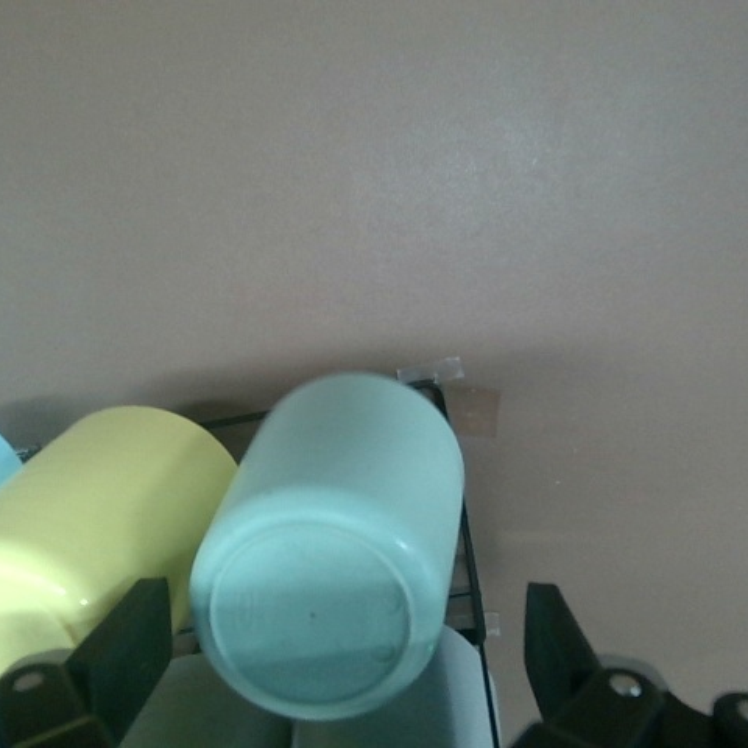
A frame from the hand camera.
To put the pale mint-green cup at column 335, row 532 on the opposite side of the yellow cup at column 64, row 538 in the camera's view, should it be moved left or right? left
If a wiper moved leftward across the whole photo, which would it pass later, the yellow cup at column 64, row 538 or the pale mint-green cup at column 335, row 532? the yellow cup
